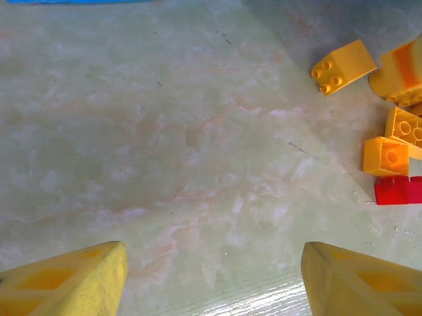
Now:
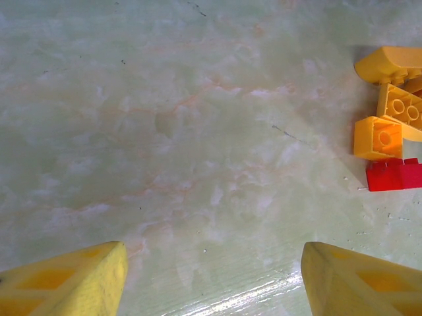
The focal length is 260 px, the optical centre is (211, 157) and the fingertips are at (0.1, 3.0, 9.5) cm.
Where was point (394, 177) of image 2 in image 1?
[400, 193]
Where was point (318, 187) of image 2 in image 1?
[329, 200]
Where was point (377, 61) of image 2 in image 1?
[386, 85]
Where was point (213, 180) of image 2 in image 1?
[235, 190]
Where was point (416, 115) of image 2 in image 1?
[421, 136]
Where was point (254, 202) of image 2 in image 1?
[271, 211]
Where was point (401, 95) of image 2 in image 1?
[408, 118]
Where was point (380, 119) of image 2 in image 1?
[388, 139]
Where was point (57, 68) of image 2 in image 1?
[104, 88]
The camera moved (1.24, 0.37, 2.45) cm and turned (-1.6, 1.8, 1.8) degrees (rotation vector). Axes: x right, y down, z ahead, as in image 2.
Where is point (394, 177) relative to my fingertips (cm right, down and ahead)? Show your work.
In image 1: (400, 193)
Lens distortion: small
Without the rotation = (400, 193) rotated by (1.6, -1.8, -1.8) degrees = (388, 179)
Parallax in x = 388 − 394 = -6 px, too small to triangulate
Depth ≈ 20.4 cm
Right of the camera ≈ 14.6 cm
Down from the camera ≈ 1.6 cm
Offset = (right, down, depth) − fingertips = (14.6, 1.6, 20.4) − (0.1, 3.0, 9.5) = (14.5, -1.4, 10.9) cm
Would closing now pinch that exact spot? no
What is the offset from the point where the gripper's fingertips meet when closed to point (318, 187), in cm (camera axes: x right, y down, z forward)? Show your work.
In image 1: (329, 200)
Lens distortion: small
Without the rotation = (329, 200) rotated by (1.6, -1.8, -1.8) degrees = (320, 189)
Parallax in x = 320 − 318 = 2 px, too small to triangulate
Depth ≈ 21.4 cm
Right of the camera = (x − centre x) × depth ÷ focal length = (318 − 211) × 21.4 ÷ 260 = 8.8 cm
Down from the camera = (y − centre y) × depth ÷ focal length = (187 − 157) × 21.4 ÷ 260 = 2.5 cm
Offset = (right, down, depth) − fingertips = (8.8, 2.5, 21.4) − (0.1, 3.0, 9.5) = (8.7, -0.5, 11.9) cm
Would closing now pinch that exact spot? no
